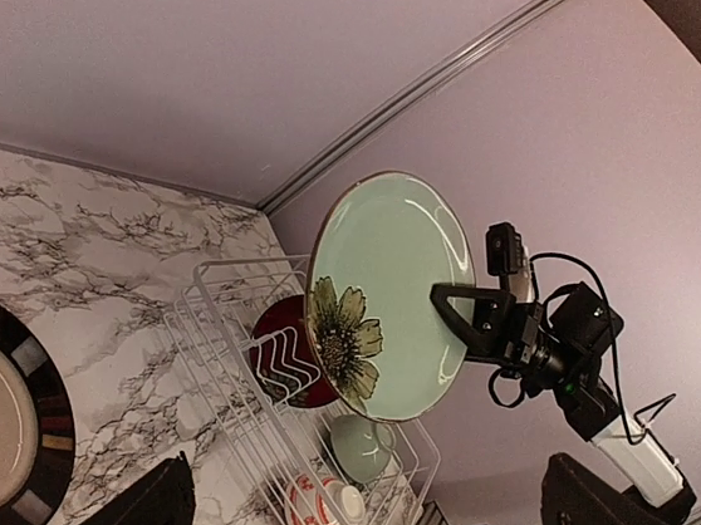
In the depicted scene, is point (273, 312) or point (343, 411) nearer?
point (273, 312)

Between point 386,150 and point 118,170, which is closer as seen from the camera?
point 118,170

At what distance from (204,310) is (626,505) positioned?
57.8cm

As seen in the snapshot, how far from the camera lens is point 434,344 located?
368 millimetres

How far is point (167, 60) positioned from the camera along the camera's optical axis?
47.2 centimetres

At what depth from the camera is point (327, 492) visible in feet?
1.413

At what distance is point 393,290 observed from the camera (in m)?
0.343

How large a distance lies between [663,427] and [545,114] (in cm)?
63.2

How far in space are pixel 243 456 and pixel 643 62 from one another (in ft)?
3.137

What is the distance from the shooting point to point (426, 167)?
80.8cm

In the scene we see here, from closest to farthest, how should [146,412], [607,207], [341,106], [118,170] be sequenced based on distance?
[146,412] < [118,170] < [607,207] < [341,106]

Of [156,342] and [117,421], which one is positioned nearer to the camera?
[117,421]

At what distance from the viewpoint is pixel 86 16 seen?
35.1 centimetres

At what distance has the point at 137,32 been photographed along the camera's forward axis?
0.410 metres

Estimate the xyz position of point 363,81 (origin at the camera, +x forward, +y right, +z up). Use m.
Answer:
(0.724, 0.023, 0.330)

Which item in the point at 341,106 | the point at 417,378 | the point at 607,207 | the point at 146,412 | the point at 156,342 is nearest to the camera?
the point at 417,378

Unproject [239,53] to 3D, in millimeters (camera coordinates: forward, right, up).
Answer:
(528, -156, 290)

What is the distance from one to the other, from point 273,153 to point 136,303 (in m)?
0.423

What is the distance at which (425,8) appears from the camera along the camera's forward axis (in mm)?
613

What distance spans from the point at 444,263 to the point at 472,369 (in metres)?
0.444

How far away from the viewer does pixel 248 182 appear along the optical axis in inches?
32.92

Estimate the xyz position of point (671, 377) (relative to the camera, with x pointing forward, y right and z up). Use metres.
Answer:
(0.594, 0.578, -0.207)

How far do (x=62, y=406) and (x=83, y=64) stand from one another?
0.381 m
